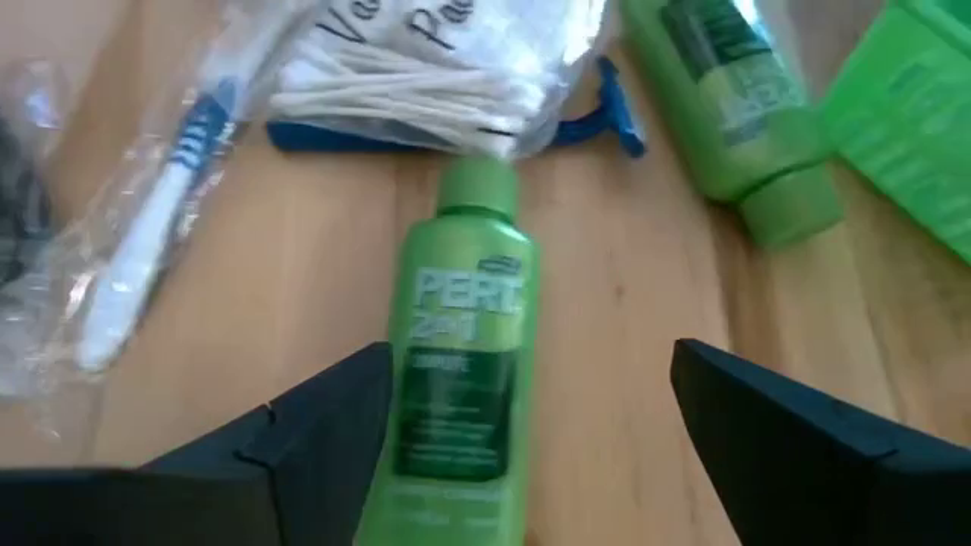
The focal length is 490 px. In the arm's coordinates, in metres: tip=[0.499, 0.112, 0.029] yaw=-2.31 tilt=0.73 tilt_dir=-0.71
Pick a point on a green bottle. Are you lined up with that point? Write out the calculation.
Green bottle: pixel (465, 373)
Going straight down, the gripper lands at: (539, 367)
Gap right in the image ≈ -0.017 m
Gap up in the image ≈ -0.003 m
Image right, in the arm's axes = (cos(yaw), sin(yaw)) = (cos(-2.31), sin(-2.31)) = (-0.674, -0.739)
Image up, in the arm's axes = (-sin(yaw), cos(yaw)) = (0.739, -0.674)
Move = gap right × image right + gap up × image up = -0.017 × (-0.674, -0.739) + (-0.003) × (0.739, -0.674) = (0.009, 0.015) m
New position = tip + move = (0.499, 0.112) + (0.009, 0.015) = (0.508, 0.127) m
Distance to move = √(0.009² + 0.015²) = 0.017 m
Lined up (within 0.02 m)? 0.017 < 0.02, so yes
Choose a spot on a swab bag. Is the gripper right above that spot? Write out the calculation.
Swab bag: pixel (440, 61)
Going straight down, the gripper lands at: (539, 367)
Gap right in the image ≈ -0.026 m
Gap up in the image ≈ 0.087 m
Image right, in the arm's axes = (cos(yaw), sin(yaw)) = (cos(-2.31), sin(-2.31)) = (-0.674, -0.739)
Image up, in the arm's axes = (-sin(yaw), cos(yaw)) = (0.739, -0.674)
Move = gap right × image right + gap up × image up = -0.026 × (-0.674, -0.739) + 0.087 × (0.739, -0.674) = (0.082, -0.039) m
New position = tip + move = (0.499, 0.112) + (0.082, -0.039) = (0.581, 0.073) m
Distance to move = √(0.082² + (-0.039)²) = 0.091 m
Lined up (within 0.02 m)? 0.091 ≥ 0.02, so no
